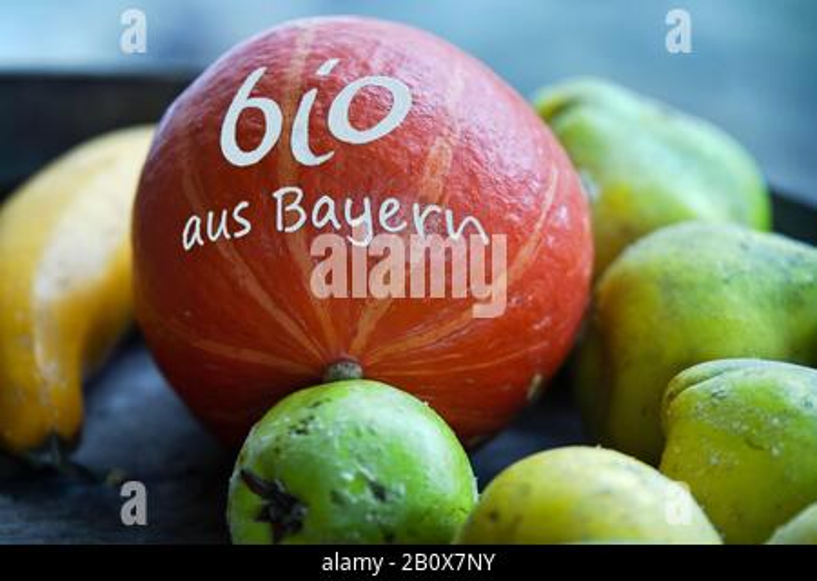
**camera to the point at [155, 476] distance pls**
79.9 cm

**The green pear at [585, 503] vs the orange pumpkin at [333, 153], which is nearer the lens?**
The green pear

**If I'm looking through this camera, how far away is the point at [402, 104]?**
72.0 cm

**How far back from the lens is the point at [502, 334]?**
72.2 cm

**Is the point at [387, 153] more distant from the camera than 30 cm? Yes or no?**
Yes

